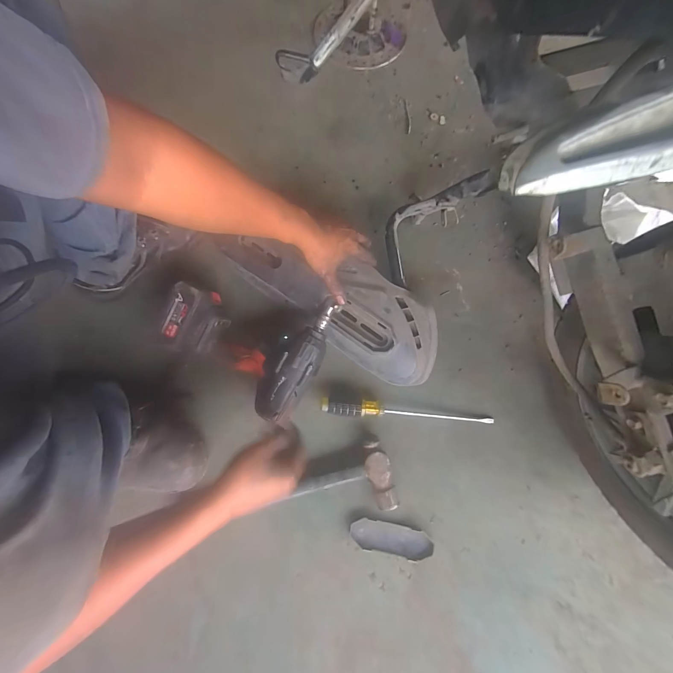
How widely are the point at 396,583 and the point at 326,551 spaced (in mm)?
118

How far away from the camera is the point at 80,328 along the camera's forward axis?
56.3 centimetres

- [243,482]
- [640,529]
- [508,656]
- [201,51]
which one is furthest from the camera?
[201,51]

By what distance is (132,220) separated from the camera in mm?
481

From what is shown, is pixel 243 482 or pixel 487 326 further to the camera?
pixel 487 326

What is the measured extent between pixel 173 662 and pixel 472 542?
0.477m

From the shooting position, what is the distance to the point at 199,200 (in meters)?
0.327

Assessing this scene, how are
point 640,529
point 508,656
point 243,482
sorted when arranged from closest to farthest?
point 243,482
point 640,529
point 508,656

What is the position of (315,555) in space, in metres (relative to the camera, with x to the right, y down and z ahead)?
(-0.033, 0.345, 0.503)

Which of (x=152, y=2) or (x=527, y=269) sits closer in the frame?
(x=527, y=269)

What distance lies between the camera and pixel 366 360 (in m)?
0.547

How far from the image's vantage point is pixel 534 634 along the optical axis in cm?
47.8

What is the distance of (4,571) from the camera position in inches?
6.05

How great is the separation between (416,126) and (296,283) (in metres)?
0.464

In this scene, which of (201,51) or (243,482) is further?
(201,51)

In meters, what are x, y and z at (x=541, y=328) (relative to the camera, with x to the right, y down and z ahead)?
(0.371, -0.014, 0.581)

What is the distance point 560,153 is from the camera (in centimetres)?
12.9

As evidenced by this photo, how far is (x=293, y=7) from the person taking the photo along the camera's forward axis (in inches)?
31.54

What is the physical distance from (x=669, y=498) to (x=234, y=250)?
27.18 inches

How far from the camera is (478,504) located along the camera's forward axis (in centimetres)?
52.2

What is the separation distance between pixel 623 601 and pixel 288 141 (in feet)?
3.279

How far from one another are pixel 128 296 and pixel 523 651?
868mm

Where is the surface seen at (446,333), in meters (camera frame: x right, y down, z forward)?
(0.200, -0.005, 0.586)
